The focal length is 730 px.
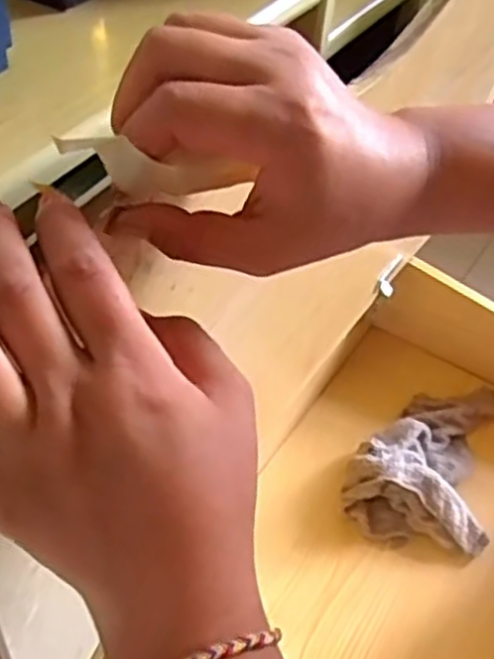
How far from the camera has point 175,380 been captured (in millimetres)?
233

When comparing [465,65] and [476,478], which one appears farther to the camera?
[476,478]

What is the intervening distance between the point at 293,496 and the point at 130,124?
67.2 centimetres

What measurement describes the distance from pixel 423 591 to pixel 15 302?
2.299ft

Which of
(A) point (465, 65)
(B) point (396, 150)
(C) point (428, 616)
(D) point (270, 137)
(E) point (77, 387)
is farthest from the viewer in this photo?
(C) point (428, 616)

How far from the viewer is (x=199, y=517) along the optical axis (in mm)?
231

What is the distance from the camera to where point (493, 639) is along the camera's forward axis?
2.552 ft

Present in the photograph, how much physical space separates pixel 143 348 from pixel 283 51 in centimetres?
11.5

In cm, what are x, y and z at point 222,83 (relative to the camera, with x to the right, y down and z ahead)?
(-0.8, -8.3, 24.1)

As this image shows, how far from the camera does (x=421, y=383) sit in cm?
102.9

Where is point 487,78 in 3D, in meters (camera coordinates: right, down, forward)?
(0.257, -0.269, 0.779)

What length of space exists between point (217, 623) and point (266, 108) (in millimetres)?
164

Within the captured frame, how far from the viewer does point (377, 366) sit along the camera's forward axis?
1.039 m

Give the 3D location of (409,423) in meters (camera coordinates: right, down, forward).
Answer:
(0.197, 0.113, 0.906)

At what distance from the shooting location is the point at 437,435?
36.37 inches

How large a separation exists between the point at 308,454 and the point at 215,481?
2.174ft

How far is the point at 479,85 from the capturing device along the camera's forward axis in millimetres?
768

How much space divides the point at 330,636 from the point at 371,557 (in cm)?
10.1

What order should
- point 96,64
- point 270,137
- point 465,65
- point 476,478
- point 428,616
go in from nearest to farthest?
point 270,137, point 96,64, point 465,65, point 428,616, point 476,478

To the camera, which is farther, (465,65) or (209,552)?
(465,65)

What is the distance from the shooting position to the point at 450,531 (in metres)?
0.822

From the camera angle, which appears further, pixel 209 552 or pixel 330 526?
pixel 330 526

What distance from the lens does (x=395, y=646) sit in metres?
0.761
